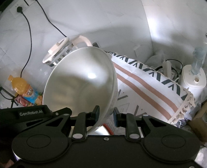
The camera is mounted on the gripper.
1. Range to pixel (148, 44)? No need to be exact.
About 0.83 m
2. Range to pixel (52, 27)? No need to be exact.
About 0.36 m
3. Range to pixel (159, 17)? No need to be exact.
About 0.53 m
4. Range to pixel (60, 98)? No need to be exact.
About 0.17 m
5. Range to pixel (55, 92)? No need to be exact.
About 0.17 m
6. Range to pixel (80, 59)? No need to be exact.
About 0.17 m
